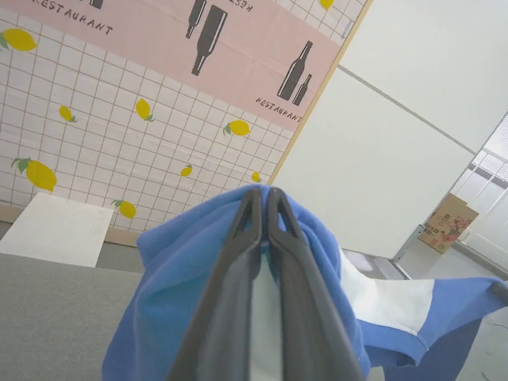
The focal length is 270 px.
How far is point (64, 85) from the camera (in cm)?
69.2
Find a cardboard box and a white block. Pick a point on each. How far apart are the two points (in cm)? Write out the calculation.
Cardboard box: pixel (446, 223), depth ≈ 267.1 cm
White block: pixel (55, 229), depth ≈ 73.0 cm
Difference across the image ≈ 249.8 cm
Depth difference = 267.1 − 73.0 = 194.1 cm
Distance = √(difference across the image² + depth difference²) = √(249.8² + 194.1²) = 316.3 cm
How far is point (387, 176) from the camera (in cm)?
139.8
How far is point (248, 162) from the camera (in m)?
0.934
